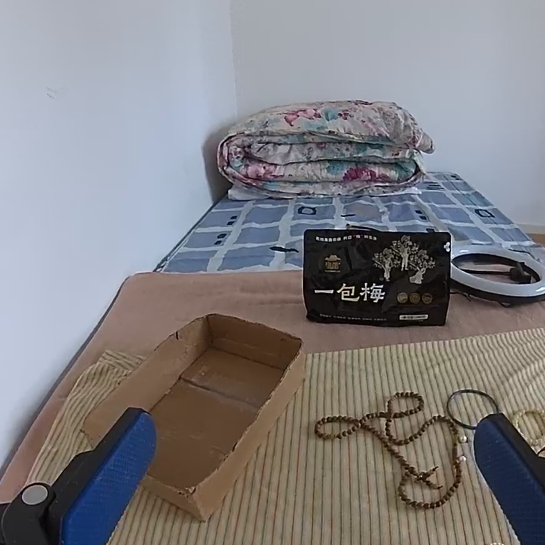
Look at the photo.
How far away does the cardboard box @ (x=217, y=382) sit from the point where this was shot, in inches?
The cardboard box @ (x=217, y=382) sits about 19.8 in away.
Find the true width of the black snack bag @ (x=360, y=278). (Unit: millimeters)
Best guess: 149 mm.
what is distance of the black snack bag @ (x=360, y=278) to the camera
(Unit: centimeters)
Roughly 60.6 cm.
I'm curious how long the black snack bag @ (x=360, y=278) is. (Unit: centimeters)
It's about 23.1 cm long.
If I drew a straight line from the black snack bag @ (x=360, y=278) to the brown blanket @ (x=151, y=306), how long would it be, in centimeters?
About 39.1 cm.
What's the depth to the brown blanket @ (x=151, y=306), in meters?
Depth: 0.690 m.
